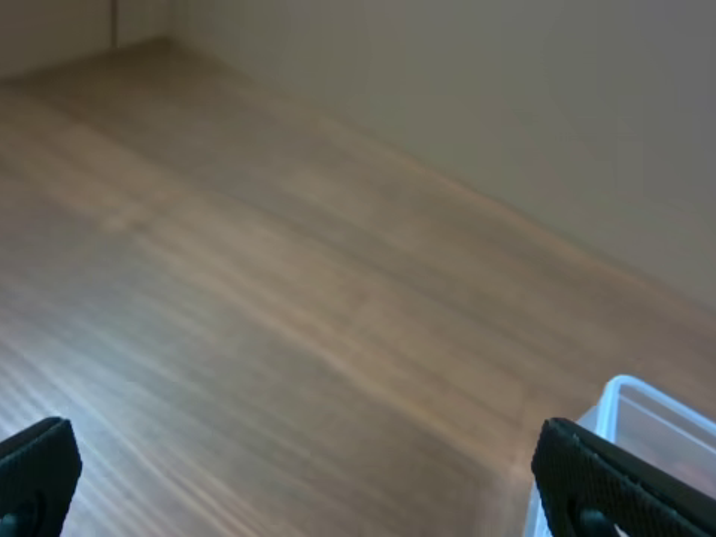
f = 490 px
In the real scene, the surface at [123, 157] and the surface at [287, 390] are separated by 0.297 meters, point to point.
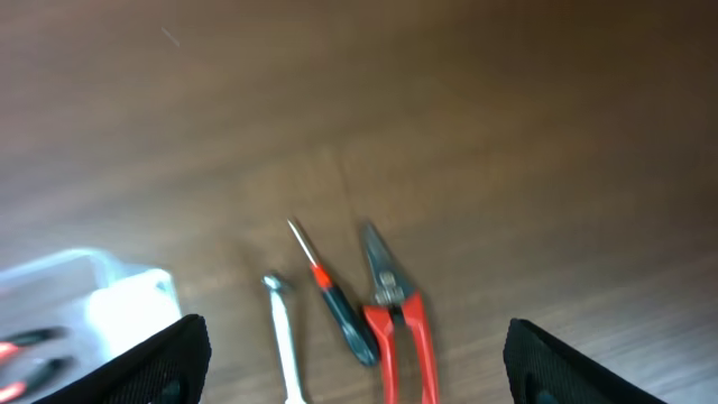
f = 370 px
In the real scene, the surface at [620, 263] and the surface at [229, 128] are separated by 0.398 meters, point to point.
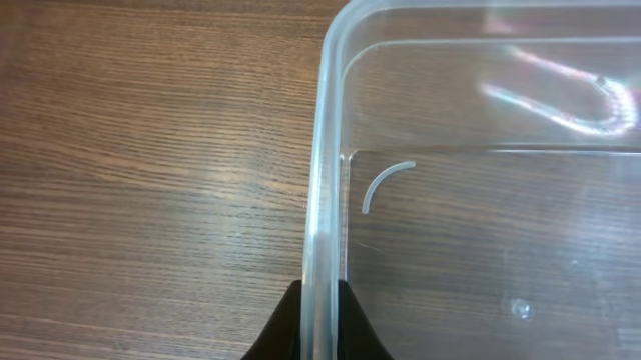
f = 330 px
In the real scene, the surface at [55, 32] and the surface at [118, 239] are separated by 0.137 meters, point to point.
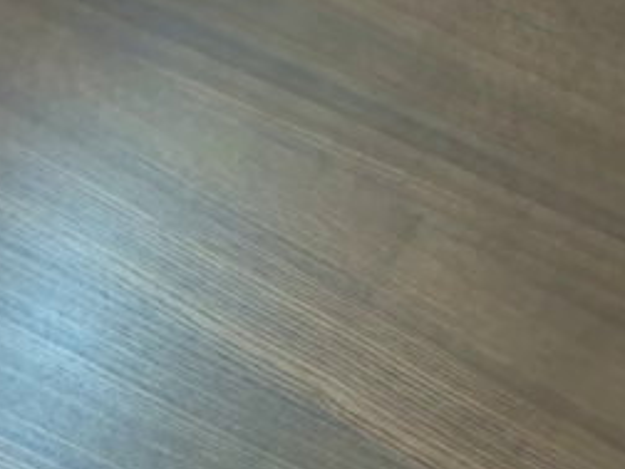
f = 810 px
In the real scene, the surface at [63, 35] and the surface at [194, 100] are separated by 0.071 meters, point to point.
